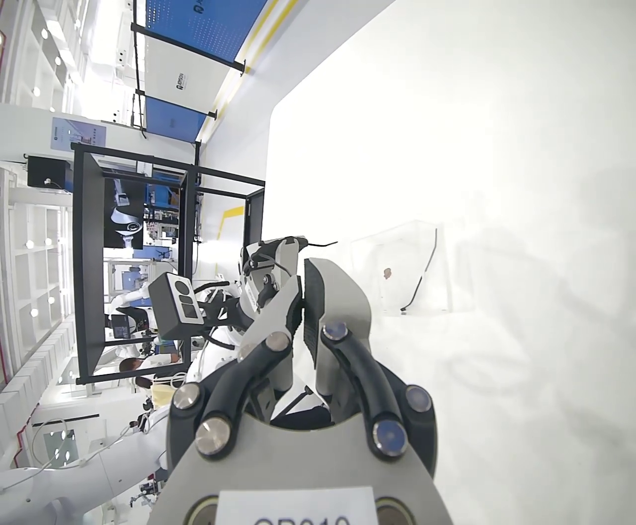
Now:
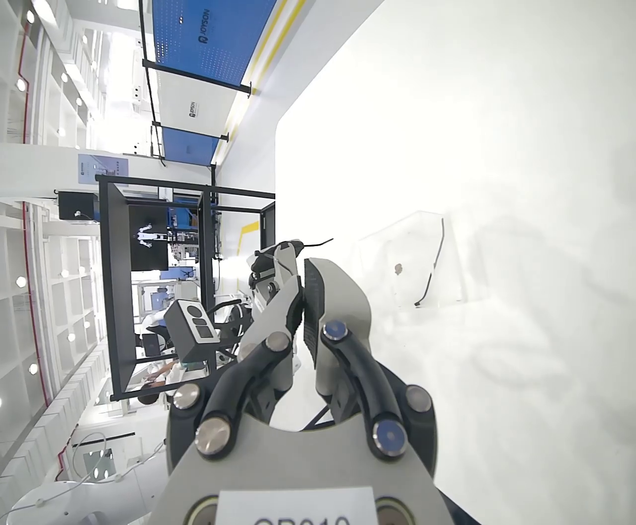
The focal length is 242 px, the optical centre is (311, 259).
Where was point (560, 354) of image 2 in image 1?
[536, 369]
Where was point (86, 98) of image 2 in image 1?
[66, 58]
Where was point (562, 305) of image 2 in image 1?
[543, 324]
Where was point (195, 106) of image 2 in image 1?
[183, 78]
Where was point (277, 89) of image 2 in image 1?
[273, 71]
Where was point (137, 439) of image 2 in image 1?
[101, 421]
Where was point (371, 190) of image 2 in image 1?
[367, 191]
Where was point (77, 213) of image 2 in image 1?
[47, 180]
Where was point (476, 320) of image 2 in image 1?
[460, 330]
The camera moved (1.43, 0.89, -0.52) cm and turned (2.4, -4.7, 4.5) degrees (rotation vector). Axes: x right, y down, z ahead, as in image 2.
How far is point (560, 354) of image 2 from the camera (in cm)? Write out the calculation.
Match in image 1: (536, 369)
Lens distortion: too large to triangulate
Depth ≈ 16.4 cm
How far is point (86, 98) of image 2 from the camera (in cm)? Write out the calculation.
Match in image 1: (66, 58)
Lens distortion: too large to triangulate
Depth ≈ 368.6 cm
